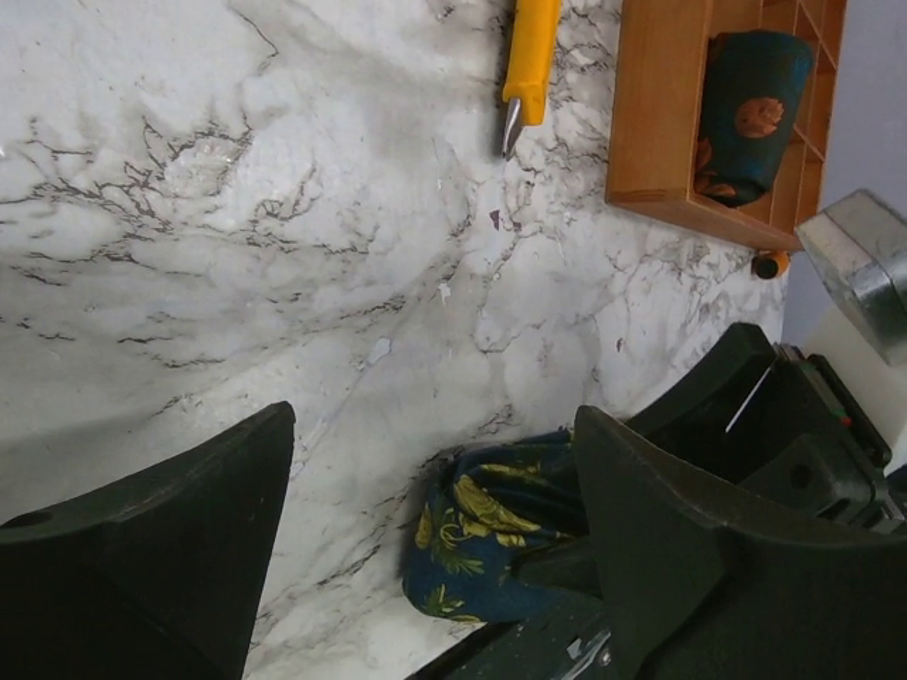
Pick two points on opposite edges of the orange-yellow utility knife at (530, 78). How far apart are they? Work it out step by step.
Physical size ≈ 1.7 cm
Edge pixels: (508, 75), (547, 81)
Size in pixels = √((547 - 508)² + (81 - 75)²) = 39 px
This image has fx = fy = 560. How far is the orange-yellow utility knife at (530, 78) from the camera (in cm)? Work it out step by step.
Distance = focal length × physical size / size in pixels = 560 × 1.7 / 39 = 24.4 cm
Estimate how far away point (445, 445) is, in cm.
25.1
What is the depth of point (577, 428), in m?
0.145
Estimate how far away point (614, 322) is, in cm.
35.7
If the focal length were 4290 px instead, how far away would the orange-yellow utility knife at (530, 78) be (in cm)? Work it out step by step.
Distance = focal length × physical size / size in pixels = 4290 × 1.7 / 39 = 187.0 cm
